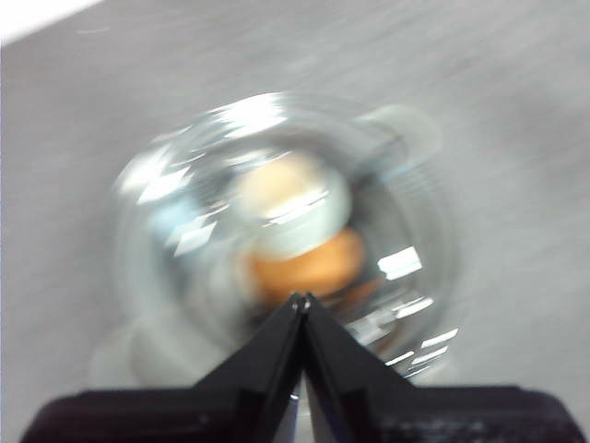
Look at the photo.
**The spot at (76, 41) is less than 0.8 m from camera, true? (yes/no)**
yes

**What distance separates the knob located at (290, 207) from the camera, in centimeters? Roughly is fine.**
24 cm

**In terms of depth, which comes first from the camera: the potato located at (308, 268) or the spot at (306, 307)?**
the spot at (306, 307)

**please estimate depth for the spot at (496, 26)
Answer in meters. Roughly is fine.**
0.60 m

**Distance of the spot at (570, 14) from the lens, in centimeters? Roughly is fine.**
61 cm

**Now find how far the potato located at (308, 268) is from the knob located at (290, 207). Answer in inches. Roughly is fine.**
2 in

